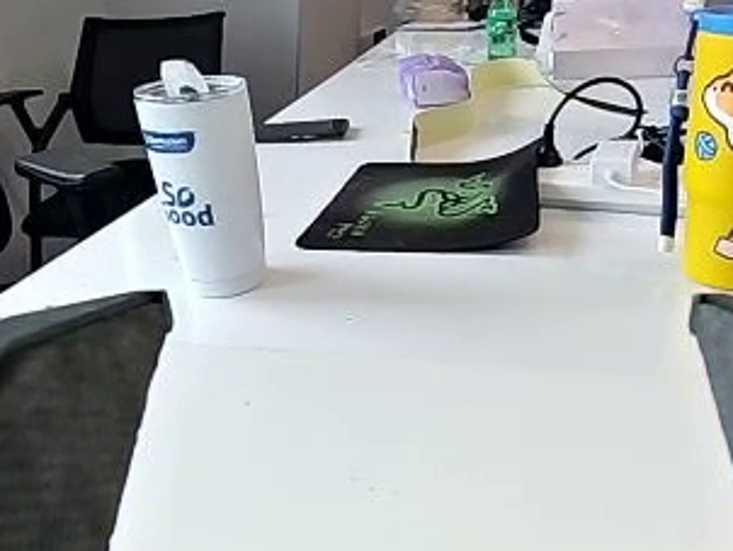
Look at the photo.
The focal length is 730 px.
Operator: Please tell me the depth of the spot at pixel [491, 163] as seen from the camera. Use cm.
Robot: 87.6 cm
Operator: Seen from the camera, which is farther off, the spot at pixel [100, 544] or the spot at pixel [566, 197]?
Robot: the spot at pixel [566, 197]
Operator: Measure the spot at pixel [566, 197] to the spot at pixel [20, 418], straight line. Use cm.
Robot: 72.9 cm
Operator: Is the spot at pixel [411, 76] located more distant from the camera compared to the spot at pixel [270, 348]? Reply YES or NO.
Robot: YES
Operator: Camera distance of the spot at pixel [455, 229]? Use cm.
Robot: 72.2 cm
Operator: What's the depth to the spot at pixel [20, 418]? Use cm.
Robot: 7.0 cm
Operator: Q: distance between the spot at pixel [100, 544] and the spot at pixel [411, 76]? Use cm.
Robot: 120.2 cm
